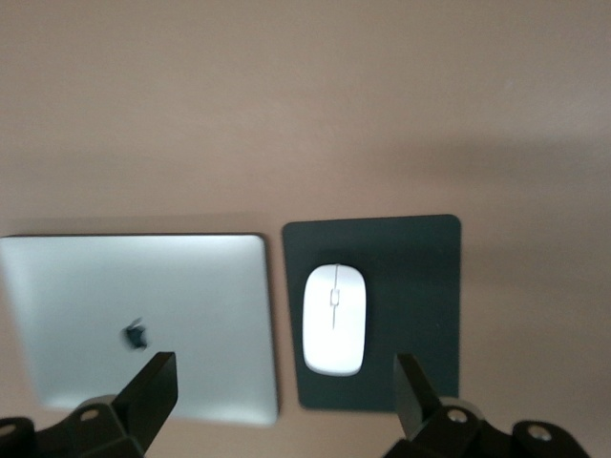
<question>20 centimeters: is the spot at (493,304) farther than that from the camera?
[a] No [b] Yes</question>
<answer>b</answer>
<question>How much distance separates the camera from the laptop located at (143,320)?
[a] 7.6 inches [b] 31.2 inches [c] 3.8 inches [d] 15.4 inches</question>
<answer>d</answer>
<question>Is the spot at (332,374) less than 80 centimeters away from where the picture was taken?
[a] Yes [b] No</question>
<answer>a</answer>
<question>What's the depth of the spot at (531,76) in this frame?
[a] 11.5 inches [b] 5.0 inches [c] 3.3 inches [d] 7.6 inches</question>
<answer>a</answer>
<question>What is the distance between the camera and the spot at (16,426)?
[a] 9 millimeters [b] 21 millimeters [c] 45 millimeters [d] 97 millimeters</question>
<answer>d</answer>
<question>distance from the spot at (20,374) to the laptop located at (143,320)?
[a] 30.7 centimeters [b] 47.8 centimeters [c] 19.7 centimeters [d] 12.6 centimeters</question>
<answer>c</answer>
